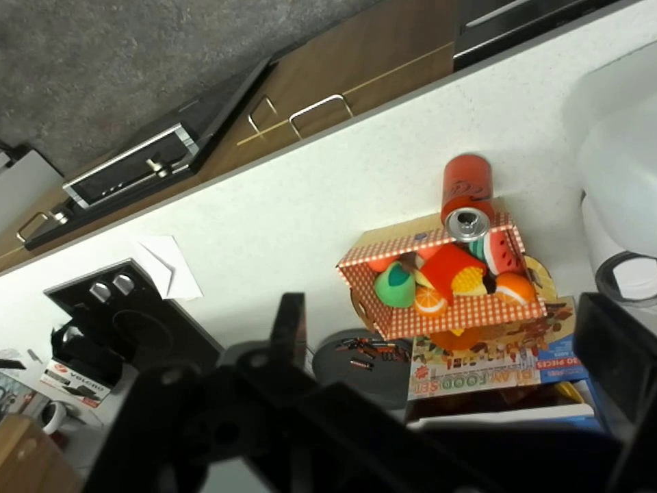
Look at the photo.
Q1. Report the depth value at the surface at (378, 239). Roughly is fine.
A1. About 796 millimeters

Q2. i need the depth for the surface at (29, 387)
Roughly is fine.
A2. About 1561 millimeters

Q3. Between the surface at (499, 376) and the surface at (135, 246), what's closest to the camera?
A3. The surface at (499, 376)

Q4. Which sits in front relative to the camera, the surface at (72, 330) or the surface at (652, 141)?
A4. The surface at (652, 141)

